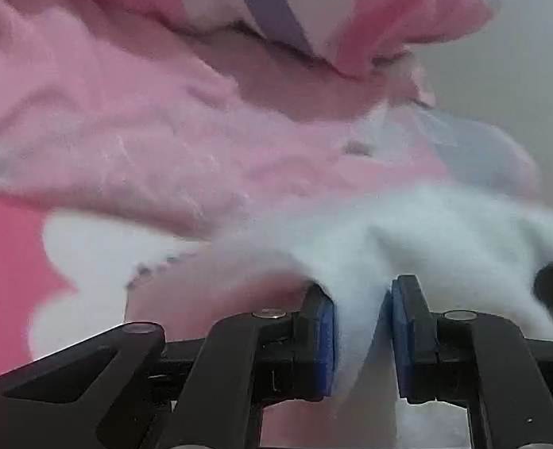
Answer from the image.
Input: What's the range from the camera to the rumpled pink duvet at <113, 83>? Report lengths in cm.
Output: The rumpled pink duvet at <113, 83> sits about 44.4 centimeters away.
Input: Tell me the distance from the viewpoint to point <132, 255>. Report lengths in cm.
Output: Point <132, 255> sits about 37.3 centimeters away.
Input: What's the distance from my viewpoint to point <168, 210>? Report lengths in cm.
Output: It's roughly 40.8 centimeters from the lens.
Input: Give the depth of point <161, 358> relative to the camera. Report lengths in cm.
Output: Its depth is about 9.3 centimeters.
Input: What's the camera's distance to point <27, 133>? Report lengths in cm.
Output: 37.0 centimeters or so.
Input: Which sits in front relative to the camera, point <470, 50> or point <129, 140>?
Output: Should be point <129, 140>.
